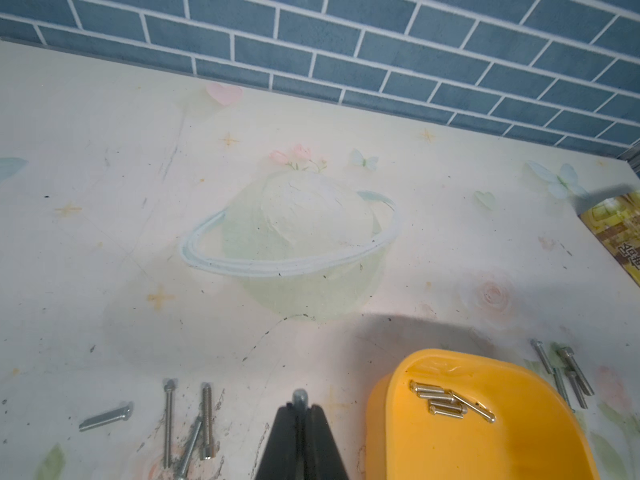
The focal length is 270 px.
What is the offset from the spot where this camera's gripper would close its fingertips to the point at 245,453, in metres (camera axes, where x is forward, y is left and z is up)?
(0.109, 0.052, -0.102)

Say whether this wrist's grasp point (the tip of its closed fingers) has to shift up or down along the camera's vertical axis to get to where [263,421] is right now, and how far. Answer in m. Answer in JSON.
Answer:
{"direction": "down", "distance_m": 0.086}

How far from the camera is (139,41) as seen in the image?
1.223 feet

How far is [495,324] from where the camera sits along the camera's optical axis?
1.069ft

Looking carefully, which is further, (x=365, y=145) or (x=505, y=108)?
(x=505, y=108)

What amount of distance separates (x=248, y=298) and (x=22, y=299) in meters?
0.19

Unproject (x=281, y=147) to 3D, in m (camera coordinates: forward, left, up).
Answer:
(0.378, 0.056, 0.118)

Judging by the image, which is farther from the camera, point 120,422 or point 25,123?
point 25,123

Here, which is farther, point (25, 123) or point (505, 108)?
point (505, 108)

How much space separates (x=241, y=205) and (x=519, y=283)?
1.206 feet

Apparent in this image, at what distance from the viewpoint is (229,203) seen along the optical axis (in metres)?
0.31

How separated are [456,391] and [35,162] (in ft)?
1.61

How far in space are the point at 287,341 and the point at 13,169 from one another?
0.33m

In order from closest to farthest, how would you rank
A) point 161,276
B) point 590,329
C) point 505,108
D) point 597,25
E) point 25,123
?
1. point 161,276
2. point 25,123
3. point 590,329
4. point 597,25
5. point 505,108

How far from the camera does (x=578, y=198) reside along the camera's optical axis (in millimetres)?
503

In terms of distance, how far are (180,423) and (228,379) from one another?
0.04 m

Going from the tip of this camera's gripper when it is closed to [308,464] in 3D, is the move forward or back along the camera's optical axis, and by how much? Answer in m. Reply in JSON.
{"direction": "back", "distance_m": 0.027}

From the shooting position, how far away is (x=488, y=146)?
511mm

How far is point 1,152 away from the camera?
26.6 cm

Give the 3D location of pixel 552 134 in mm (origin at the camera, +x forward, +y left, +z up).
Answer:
(602, -468, 199)

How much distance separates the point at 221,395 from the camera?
0.21 m

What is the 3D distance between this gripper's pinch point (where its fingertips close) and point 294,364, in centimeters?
16.1

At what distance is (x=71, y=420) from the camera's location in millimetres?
180

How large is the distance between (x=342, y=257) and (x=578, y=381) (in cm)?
29.2

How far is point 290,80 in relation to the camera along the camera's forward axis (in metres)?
0.45

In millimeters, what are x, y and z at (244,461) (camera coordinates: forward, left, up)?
(198, 60, -163)

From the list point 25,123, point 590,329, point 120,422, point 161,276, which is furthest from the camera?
point 590,329
